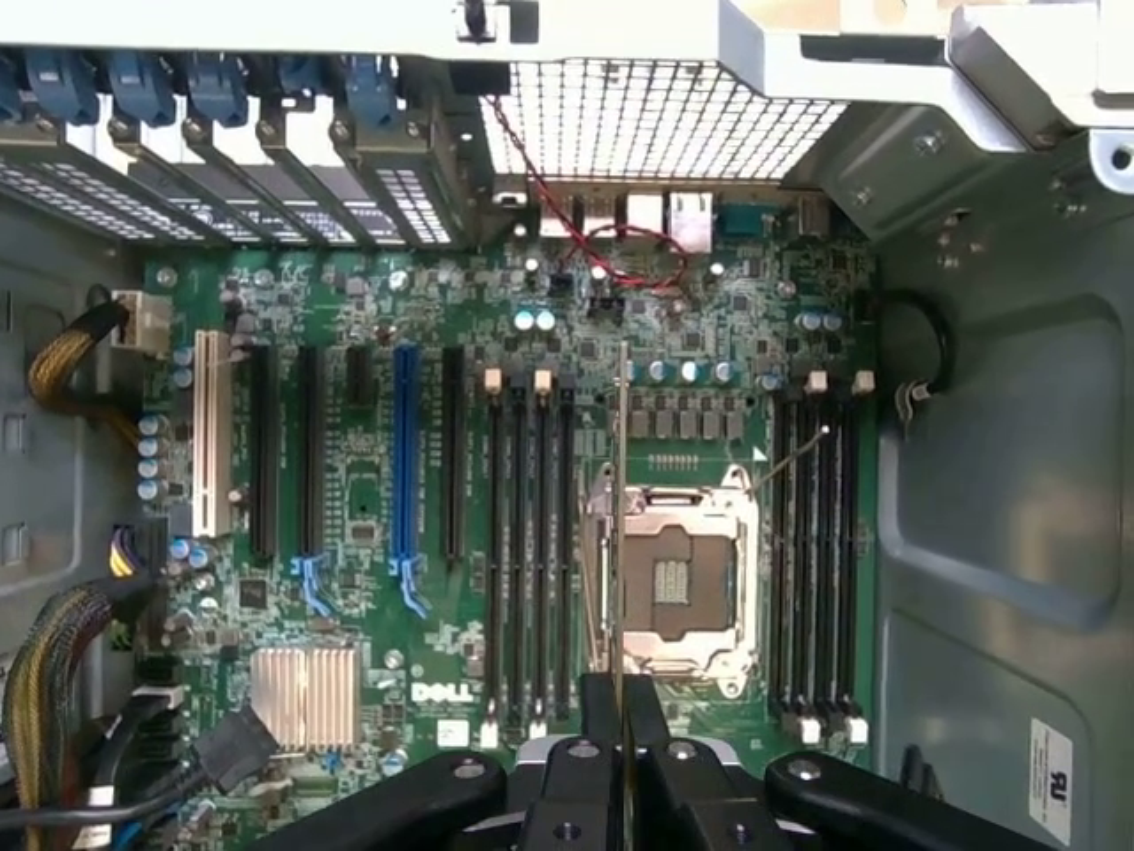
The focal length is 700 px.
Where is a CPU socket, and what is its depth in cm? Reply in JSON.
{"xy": [683, 578], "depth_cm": 31.0}
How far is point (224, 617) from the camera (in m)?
0.307
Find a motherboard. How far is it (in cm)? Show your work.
Location: (355, 530)
Edge pixels: (167, 553), (872, 502)
Apparent span = sqrt((872 - 167)**2 + (553 - 502)**2) = 707 px
Actual span ~ 31.0 cm
Distance = focal length * actual span / apparent span = 700 * 31.0 / 707 = 30.7 cm
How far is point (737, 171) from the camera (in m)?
0.266
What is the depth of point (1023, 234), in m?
0.212
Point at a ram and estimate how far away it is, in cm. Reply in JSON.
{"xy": [567, 500], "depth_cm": 30.5}
